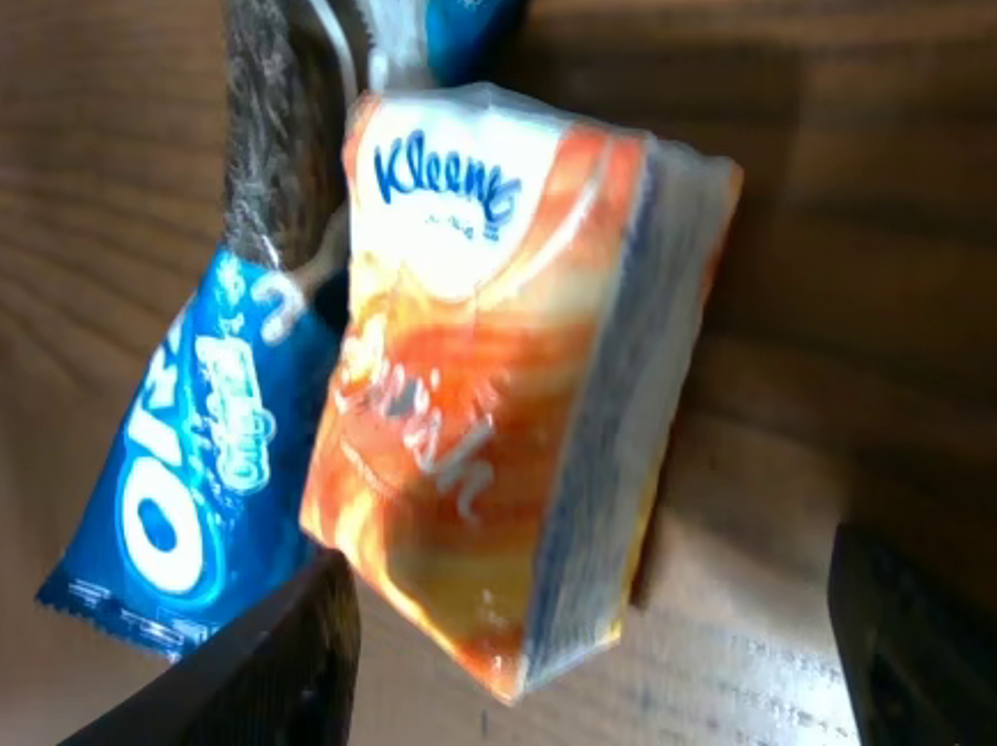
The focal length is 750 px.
To crop this photo so the blue packet at (371, 1) stays in but the white-and-orange soft tissue packet at (540, 219) is cut off, which side should I trim from, left or right? Answer in JSON.
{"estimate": "right"}
Does nudging the blue packet at (371, 1) toward the right edge of the picture mean closing in on the white-and-orange soft tissue packet at (540, 219) sideways? Answer in JSON.
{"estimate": "yes"}
If the photo is cropped starting at the lower edge, would the white-and-orange soft tissue packet at (540, 219) be removed before the blue packet at (371, 1)? Answer in JSON.
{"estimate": "yes"}
